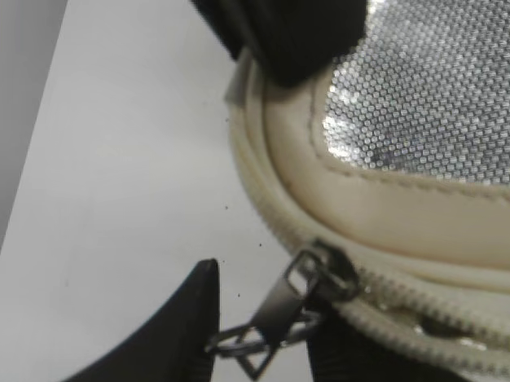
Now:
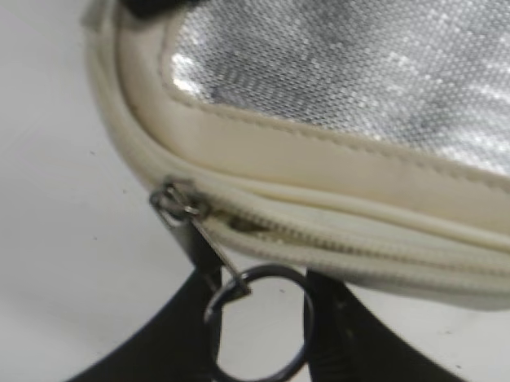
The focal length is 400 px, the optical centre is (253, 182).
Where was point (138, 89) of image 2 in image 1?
[293, 165]
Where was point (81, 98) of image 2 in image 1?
[213, 153]
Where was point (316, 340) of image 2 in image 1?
on the gripper
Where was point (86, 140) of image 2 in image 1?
[220, 193]
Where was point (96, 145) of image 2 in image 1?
[229, 197]
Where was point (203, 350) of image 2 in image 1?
on the gripper
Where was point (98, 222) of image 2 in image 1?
[236, 274]
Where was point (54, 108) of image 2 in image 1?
[190, 165]
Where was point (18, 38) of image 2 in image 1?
[156, 105]
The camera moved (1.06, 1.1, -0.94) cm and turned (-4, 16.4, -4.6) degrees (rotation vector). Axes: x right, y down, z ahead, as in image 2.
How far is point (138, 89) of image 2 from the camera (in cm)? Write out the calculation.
Same point in image 1: (293, 165)
Lens distortion: small
With the camera's turn undone = (293, 165) rotated by (4, -16.4, 4.6) degrees = (180, 135)
Shift in y = 135 − 89 = 46 px
Pixels from centre = 135 − 182 = -47 px
Depth = (focal length × move down − pixels from centre × move ahead) ÷ shift = (400 × 1.1 − (-47) × (-0.94)) ÷ 46 = (440 − 44.18) ÷ 46 = 395.82 ÷ 46 = 8.6 cm
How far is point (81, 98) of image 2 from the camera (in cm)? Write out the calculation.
Same point in image 1: (213, 153)
Lens distortion: small
With the camera's turn undone = (213, 153) rotated by (4, -16.4, 4.6) degrees = (94, 113)
Shift in y = 113 − 98 = 15 px
Pixels from centre = 113 − 182 = -69 px
Depth = (focal length × move down − pixels from centre × move ahead) ÷ shift = (400 × 1.1 − (-69) × (-0.94)) ÷ 15 = (440 − 64.86) ÷ 15 = 375.14 ÷ 15 = 25.0 cm
